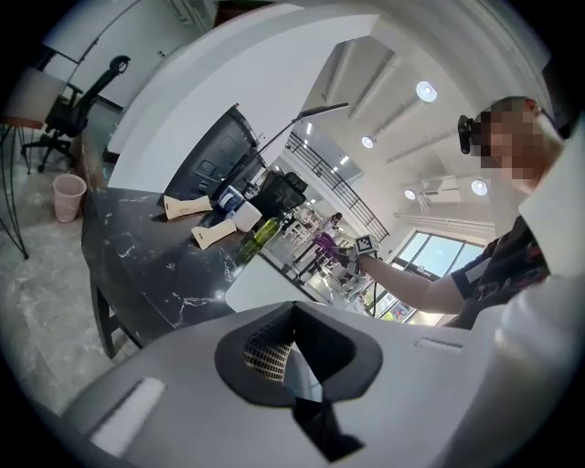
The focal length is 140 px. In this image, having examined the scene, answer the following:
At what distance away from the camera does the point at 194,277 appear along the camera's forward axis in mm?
184

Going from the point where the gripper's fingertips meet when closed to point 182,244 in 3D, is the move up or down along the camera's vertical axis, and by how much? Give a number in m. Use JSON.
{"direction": "up", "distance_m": 0.033}

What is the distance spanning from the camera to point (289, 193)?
1720 mm

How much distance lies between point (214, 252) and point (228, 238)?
0.11m

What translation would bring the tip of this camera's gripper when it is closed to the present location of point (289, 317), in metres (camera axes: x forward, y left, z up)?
(-0.017, 0.010, -0.010)

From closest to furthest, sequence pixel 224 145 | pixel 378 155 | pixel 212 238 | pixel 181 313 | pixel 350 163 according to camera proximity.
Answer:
pixel 181 313 → pixel 212 238 → pixel 224 145 → pixel 378 155 → pixel 350 163

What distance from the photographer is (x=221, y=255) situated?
29.0 cm

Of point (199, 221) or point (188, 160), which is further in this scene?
point (188, 160)

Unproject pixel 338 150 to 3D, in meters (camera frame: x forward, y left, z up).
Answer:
(5.061, -1.943, 3.445)

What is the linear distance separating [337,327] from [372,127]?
6.20 metres

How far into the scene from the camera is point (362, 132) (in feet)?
13.63

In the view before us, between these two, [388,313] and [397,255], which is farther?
[397,255]

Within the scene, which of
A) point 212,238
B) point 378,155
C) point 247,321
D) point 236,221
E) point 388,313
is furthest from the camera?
point 378,155

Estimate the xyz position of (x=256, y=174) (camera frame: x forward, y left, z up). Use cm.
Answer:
(202.3, 55.4, 92.5)

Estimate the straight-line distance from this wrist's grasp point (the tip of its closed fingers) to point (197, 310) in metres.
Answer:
0.14

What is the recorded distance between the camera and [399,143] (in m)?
3.59

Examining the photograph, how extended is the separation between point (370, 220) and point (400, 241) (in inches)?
60.63

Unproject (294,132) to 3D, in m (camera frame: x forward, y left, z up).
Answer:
(5.384, -0.133, 4.554)

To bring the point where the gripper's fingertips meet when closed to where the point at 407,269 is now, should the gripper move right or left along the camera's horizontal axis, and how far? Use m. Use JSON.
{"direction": "right", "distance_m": 4.014}

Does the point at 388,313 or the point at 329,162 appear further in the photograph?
the point at 329,162

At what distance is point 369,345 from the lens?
1.86 inches

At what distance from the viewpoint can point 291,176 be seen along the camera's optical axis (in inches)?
69.18

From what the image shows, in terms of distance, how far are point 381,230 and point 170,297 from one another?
6804 millimetres

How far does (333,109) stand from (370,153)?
16.320ft

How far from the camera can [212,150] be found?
86.3cm

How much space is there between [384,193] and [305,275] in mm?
6435

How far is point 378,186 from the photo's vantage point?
5.22 metres
